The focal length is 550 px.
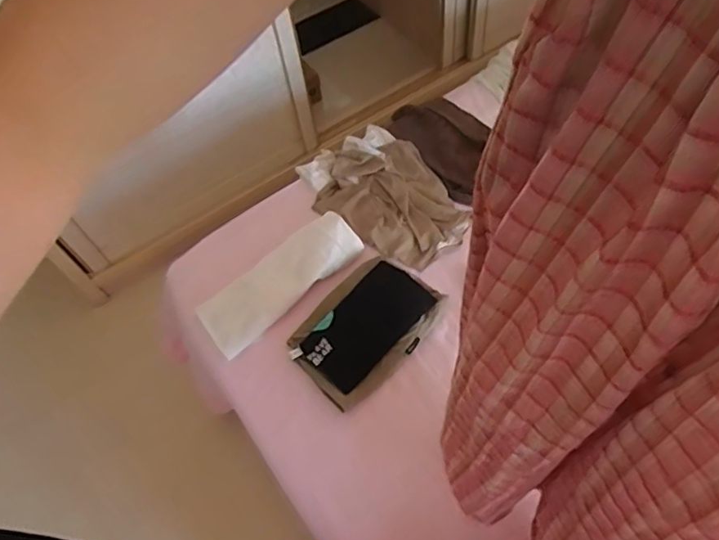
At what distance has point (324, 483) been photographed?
92.4 cm

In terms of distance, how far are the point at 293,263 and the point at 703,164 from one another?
3.036 feet

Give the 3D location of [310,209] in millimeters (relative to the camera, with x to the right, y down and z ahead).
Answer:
(-106, -134, 1258)

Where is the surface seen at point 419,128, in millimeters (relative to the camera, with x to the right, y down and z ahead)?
(157, -366, 1430)

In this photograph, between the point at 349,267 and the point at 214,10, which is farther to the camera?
the point at 349,267

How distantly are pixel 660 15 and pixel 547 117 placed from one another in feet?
0.289

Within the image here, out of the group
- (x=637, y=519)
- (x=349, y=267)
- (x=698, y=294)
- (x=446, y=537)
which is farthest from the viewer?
(x=349, y=267)

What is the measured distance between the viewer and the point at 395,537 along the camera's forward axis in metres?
0.850

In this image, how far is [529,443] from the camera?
0.474 metres

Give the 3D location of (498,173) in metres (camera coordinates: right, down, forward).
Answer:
(0.098, -0.068, 0.384)

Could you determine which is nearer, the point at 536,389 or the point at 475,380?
the point at 536,389

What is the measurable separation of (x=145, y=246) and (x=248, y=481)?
756 millimetres

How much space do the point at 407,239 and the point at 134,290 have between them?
3.097 ft

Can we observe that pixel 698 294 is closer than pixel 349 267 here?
Yes

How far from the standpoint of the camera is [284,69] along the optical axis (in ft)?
5.285

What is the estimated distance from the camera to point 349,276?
3.614 ft

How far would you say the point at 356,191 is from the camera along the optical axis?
125.8 cm

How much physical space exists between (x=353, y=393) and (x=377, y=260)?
0.924 ft

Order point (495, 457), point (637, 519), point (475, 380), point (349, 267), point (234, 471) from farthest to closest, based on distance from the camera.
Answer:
point (234, 471)
point (349, 267)
point (495, 457)
point (475, 380)
point (637, 519)

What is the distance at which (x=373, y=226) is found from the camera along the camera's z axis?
3.892 feet

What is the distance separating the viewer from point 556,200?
331 millimetres

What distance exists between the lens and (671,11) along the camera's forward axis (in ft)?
0.784

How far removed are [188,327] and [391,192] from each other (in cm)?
51.4
